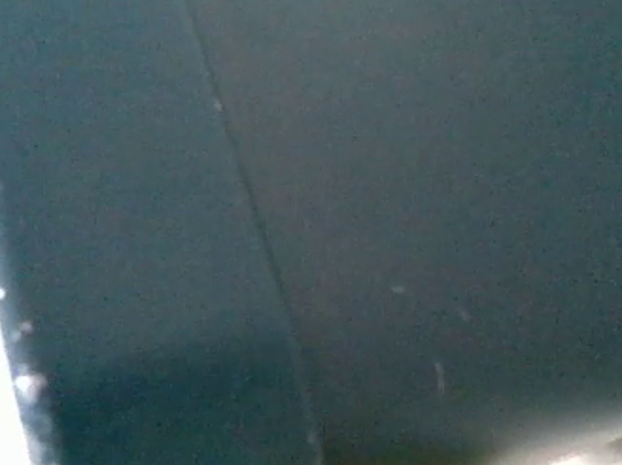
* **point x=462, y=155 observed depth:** 2.6 in
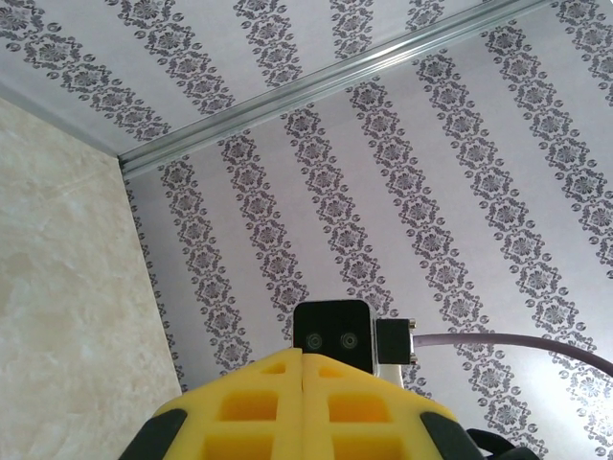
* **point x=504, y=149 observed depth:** 26.1 in
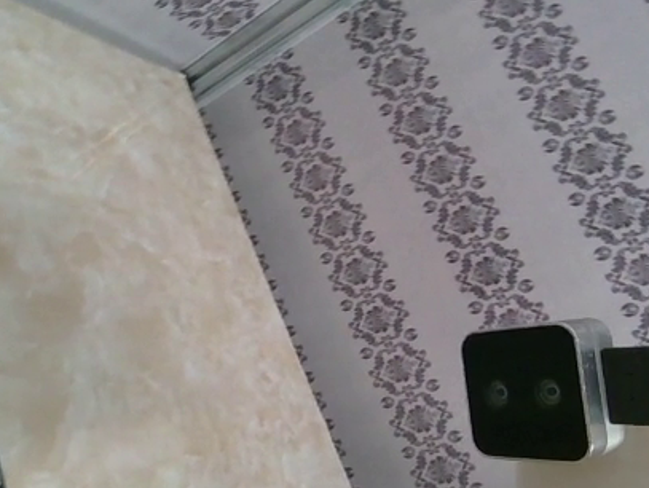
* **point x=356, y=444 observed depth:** 27.8 in
